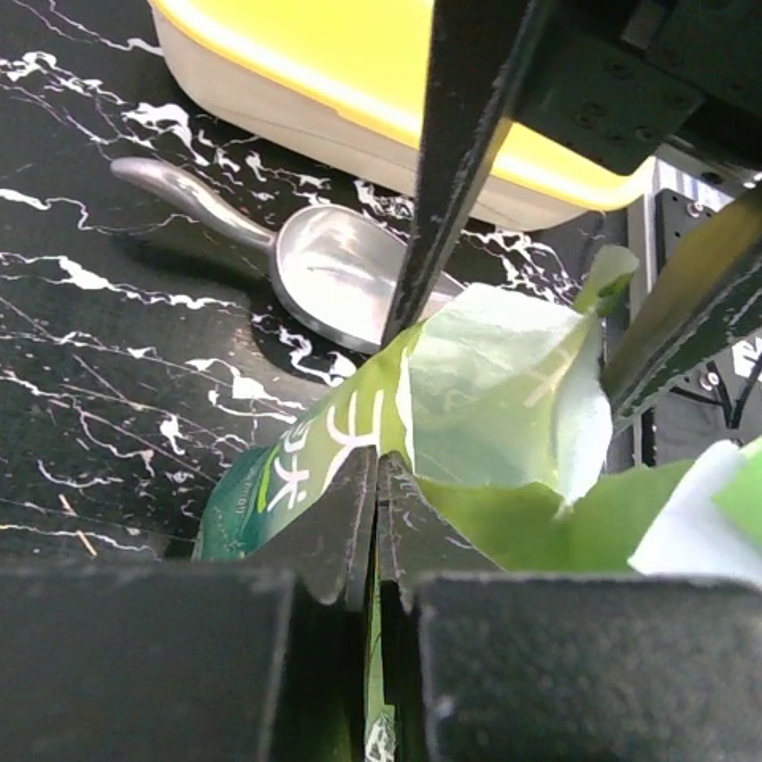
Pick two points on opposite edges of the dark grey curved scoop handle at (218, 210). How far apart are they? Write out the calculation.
Actual size ≈ 8.8 cm
Edges: (124, 159), (273, 241)
Size in pixels = √((273 − 124)² + (241 − 159)²) = 170 px
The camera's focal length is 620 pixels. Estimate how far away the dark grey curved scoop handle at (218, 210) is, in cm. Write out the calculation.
Distance = focal length × actual size / size in pixels = 620 × 8.8 / 170 = 32.1 cm
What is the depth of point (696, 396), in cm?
48.6
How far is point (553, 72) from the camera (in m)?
0.14
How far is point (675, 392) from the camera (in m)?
0.48
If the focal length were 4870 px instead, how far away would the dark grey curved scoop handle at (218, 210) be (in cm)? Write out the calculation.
Distance = focal length × actual size / size in pixels = 4870 × 8.8 / 170 = 252.1 cm
